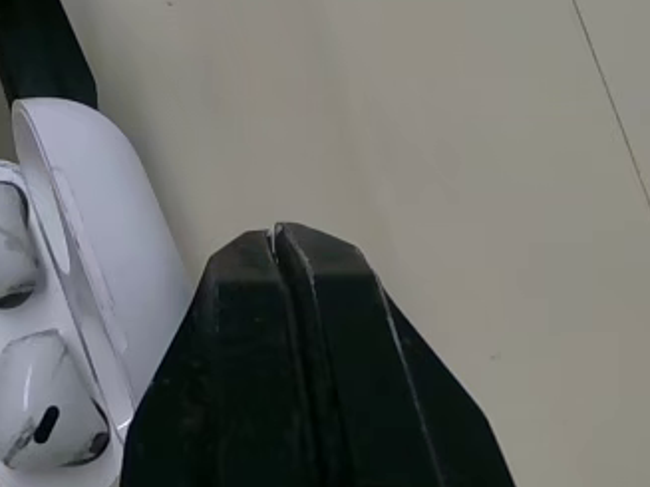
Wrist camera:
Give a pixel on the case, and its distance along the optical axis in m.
(94, 293), 0.10 m
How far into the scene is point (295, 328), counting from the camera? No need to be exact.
0.07 m
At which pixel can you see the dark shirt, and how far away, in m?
Not visible
